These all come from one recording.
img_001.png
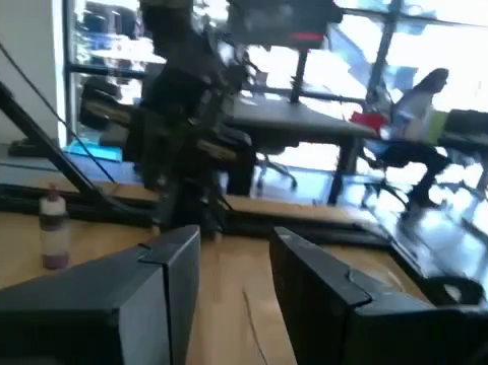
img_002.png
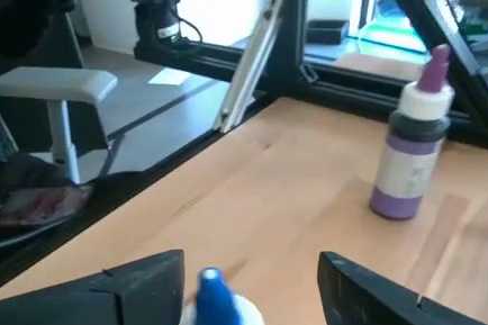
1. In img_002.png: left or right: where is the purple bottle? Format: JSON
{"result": "right"}
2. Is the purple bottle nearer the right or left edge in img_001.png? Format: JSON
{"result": "left"}
